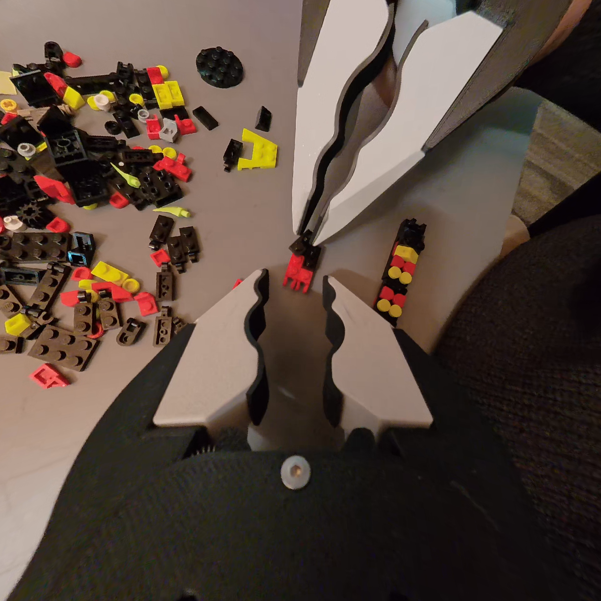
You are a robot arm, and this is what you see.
- What's the depth to the small red clip plate at 297,273? Tell me briefly.
- Roughly 153 millimeters from the viewpoint.
- closer to camera: the yellow wedge plate at 258,151 or the spot at 475,229? Tell me briefly.
- The yellow wedge plate at 258,151 sits closer.
- Looking at this photo, what's the depth of the small black plate at 305,249? Tell me briefly.
- It's 156 millimeters away.
- Measure how much further back the spot at 567,255 is relative to the spot at 233,589. Tell me briefly.
- It's 132 millimeters deeper.
- Tell me how far into the scene the round black plate at 219,66 sits, measured from the camera. Tell me briefly.
- 178 millimeters from the camera.
- Check: the spot at 463,38 nearer than 50 millimeters to camera? True or false?
- false
